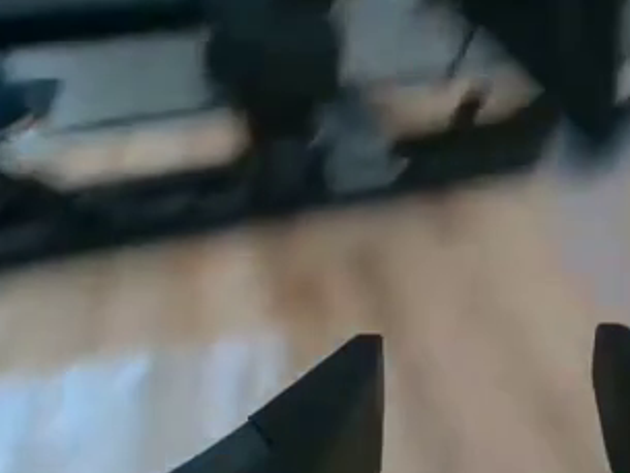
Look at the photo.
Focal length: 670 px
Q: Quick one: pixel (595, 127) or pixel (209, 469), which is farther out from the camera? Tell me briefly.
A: Probably pixel (595, 127).
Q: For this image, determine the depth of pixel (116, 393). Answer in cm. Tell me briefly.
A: Estimated at 39cm.
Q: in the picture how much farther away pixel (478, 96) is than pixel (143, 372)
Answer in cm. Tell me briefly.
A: 22cm behind.
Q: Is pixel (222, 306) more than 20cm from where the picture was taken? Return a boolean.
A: true
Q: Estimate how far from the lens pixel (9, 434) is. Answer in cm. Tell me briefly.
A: About 37cm.
